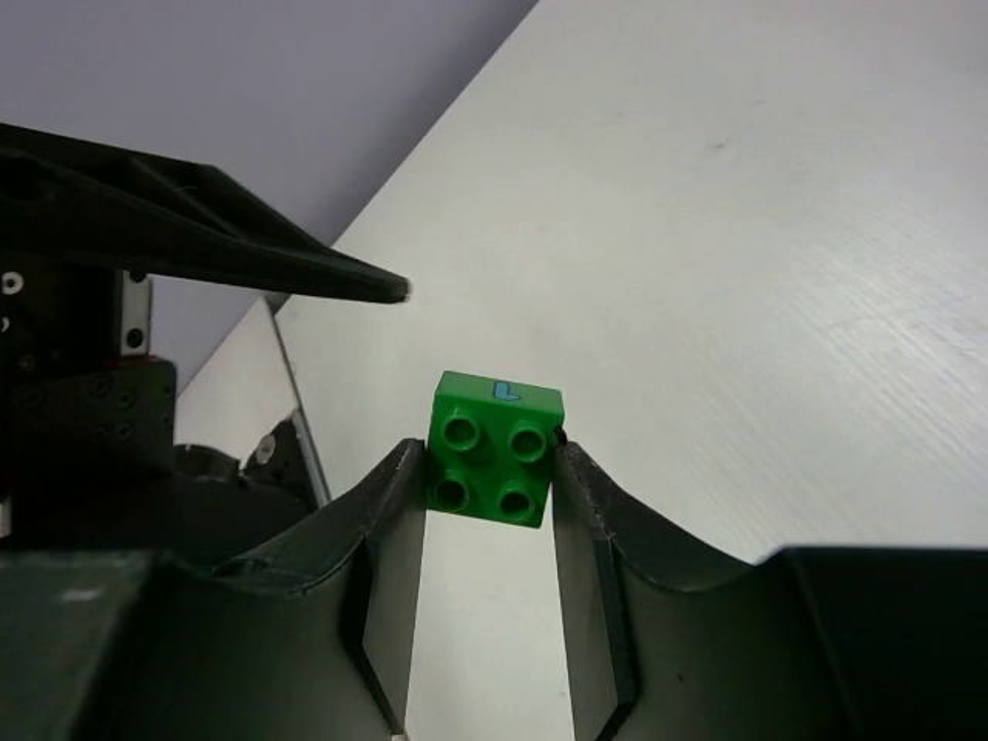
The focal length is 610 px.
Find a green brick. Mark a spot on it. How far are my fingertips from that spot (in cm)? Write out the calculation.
Where the fingertips would meet: pixel (488, 453), depth ≈ 14.9 cm
Green brick: pixel (491, 431), depth ≈ 14.3 cm
Forward = object depth - fingertip depth = 14.3 - 14.9 = -0.6 cm
Right of the fingertips ≈ 0.1 cm
Down from the fingertips ≈ -0.6 cm
Distance = sqrt(forward^2 + right^2 + down^2) = sqrt((-0.6)^2 + 0.1^2 + (-0.6)^2) = 0.9 cm
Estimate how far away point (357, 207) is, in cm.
70.0
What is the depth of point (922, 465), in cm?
28.2
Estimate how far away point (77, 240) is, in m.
0.124
